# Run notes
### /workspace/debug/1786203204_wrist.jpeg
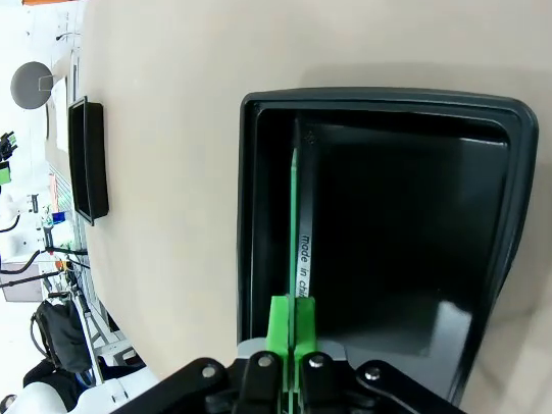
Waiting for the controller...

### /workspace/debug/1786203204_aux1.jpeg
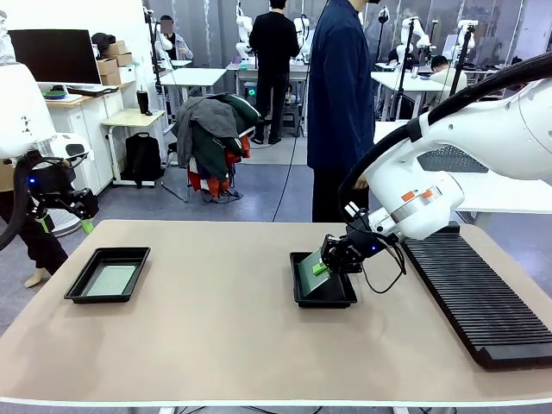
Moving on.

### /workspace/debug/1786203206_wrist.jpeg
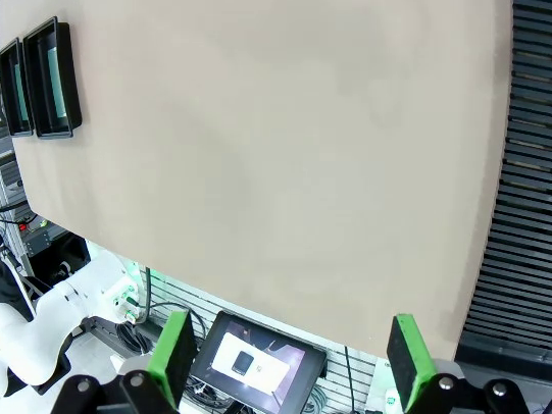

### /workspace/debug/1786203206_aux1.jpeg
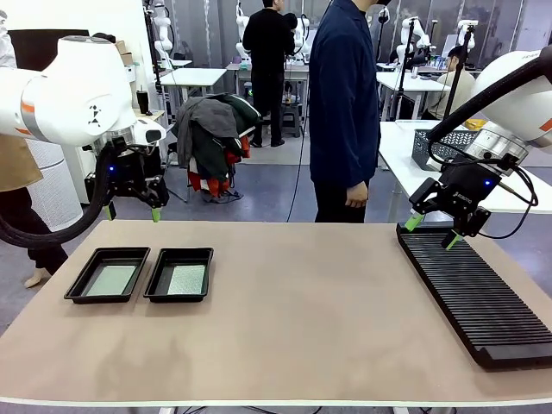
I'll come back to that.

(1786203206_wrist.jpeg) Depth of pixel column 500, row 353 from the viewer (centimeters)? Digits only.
27.2
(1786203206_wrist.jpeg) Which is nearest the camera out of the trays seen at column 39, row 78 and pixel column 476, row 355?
pixel column 476, row 355
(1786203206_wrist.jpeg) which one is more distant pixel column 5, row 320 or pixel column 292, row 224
pixel column 5, row 320
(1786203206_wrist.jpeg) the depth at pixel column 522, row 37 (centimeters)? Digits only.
18.5
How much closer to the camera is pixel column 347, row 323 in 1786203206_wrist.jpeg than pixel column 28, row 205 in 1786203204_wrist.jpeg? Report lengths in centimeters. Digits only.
166.1
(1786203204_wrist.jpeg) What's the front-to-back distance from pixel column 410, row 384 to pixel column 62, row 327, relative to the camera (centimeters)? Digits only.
145.2
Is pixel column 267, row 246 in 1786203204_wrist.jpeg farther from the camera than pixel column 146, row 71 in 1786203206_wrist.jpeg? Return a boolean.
false
